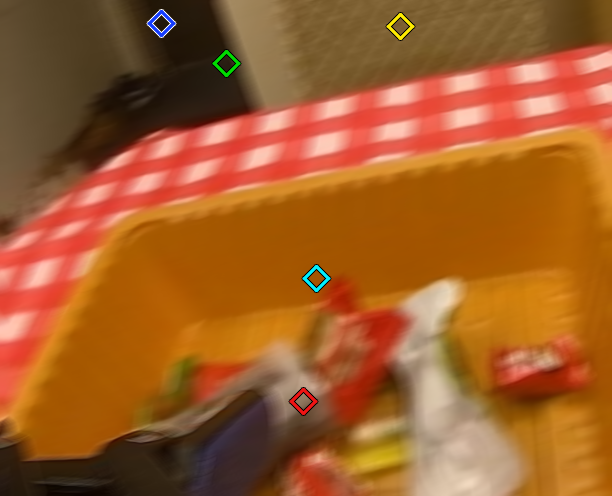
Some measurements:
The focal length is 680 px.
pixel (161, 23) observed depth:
3153 mm
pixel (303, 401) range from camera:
286 mm
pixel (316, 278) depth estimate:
365 mm
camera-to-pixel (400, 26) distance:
1078 mm
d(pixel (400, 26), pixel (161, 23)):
2356 mm
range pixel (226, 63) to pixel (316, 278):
2914 mm
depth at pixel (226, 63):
3120 mm
